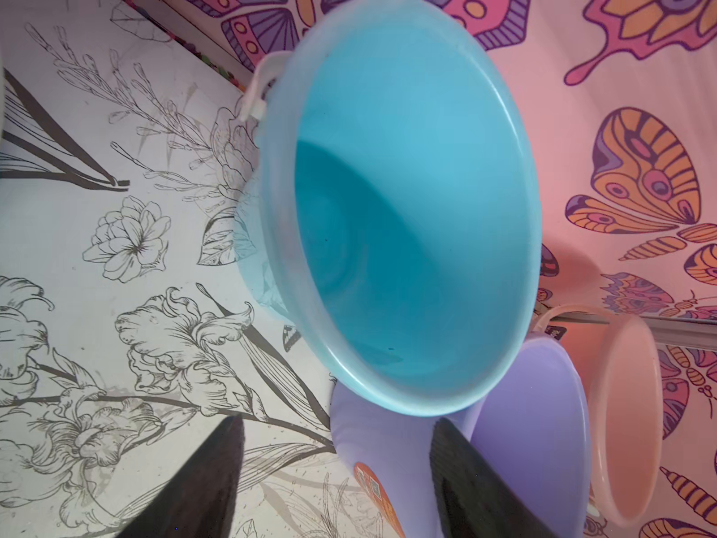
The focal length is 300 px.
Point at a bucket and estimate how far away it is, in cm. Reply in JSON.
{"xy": [408, 110], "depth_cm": 20.4}
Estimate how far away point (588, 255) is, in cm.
43.0
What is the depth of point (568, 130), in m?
0.27
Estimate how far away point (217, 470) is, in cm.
7.7
